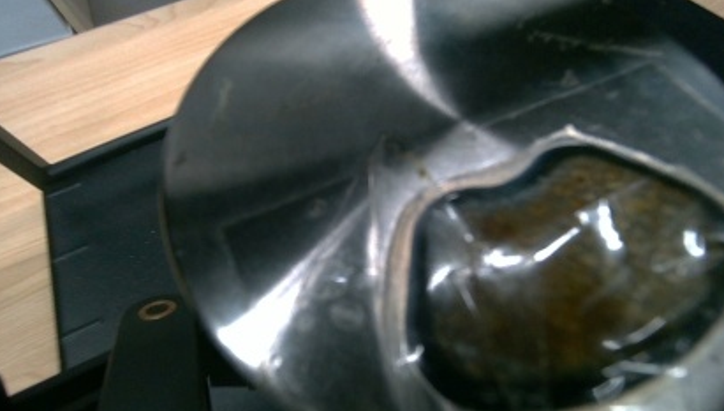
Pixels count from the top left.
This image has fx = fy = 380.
Looking at this photo, would you say pixel [141, 201] is nearer to the camera than pixel [74, 124]? True or false? true
Can you tell how far pixel [180, 59] is from the camera? In centimetres, please. Roughly is fine. 23
Tell me by how much pixel [182, 23] is farther from the camera than pixel [27, 115]. In centimetres, please. Roughly is fine. 4
So how far away from us is pixel [520, 67] in this picture? In centimetres, please. Roughly is fine. 17
Between pixel [74, 124] and pixel [34, 184], how far is it? In centimetres, please. Roughly is fine. 5
Would you say pixel [34, 184] lies more than 10 centimetres from where the camera is? True or false? true
